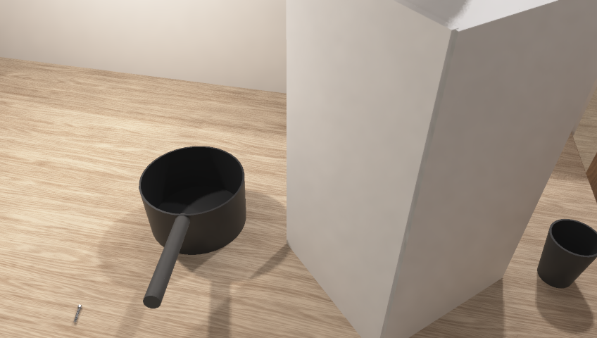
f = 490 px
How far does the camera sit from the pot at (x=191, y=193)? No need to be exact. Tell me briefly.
899 mm.
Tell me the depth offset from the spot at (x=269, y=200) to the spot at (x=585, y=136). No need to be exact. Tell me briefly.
1618 mm farther.
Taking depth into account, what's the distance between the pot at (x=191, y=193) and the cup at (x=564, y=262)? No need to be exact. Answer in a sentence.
I get 623 mm.
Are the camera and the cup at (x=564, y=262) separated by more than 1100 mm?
no
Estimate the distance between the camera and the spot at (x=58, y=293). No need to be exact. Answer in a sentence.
It's roughly 734 mm from the lens.
